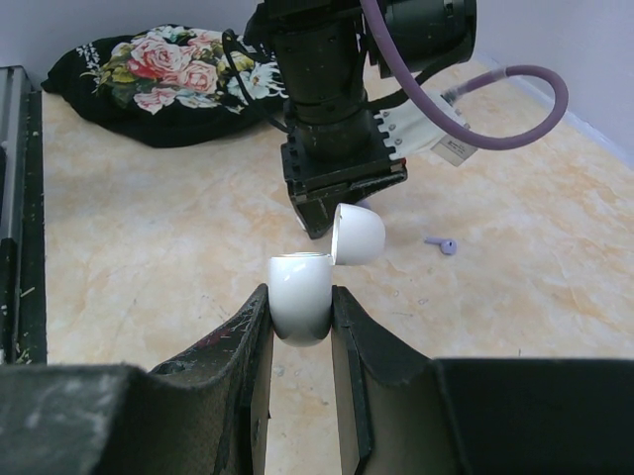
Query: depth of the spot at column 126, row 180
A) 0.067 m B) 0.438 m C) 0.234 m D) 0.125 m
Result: B
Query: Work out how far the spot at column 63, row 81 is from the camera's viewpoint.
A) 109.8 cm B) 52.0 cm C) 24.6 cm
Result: B
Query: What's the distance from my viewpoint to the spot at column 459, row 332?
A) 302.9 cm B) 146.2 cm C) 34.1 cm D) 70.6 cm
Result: C
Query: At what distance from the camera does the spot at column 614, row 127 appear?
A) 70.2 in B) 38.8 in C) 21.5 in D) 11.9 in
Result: C
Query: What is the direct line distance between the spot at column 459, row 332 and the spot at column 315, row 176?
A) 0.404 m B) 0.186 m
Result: B
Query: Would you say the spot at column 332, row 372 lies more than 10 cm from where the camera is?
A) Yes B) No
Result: A
